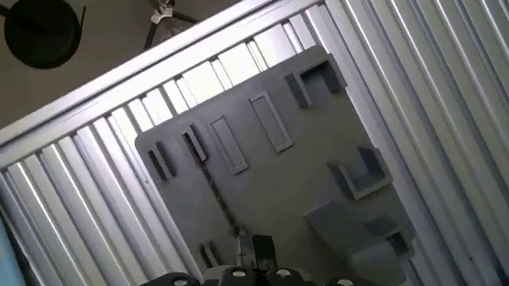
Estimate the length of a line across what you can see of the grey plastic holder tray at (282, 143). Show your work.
Actual span ≈ 19.8 cm
Opposite edges: (191, 248), (379, 153)
Span in pixels = √((379 - 191)² + (248 - 153)²) = 211 px
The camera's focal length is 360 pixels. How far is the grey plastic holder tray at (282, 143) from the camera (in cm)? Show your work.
Distance from the camera = focal length × actual span / span in pixels = 360 × 19.8 / 211 = 33.8 cm
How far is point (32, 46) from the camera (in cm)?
112.7
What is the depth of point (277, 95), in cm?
34.7
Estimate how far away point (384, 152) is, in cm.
35.6
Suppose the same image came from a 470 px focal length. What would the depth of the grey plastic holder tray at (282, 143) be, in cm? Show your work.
Distance from the camera = focal length × actual span / span in pixels = 470 × 19.8 / 211 = 44.1 cm
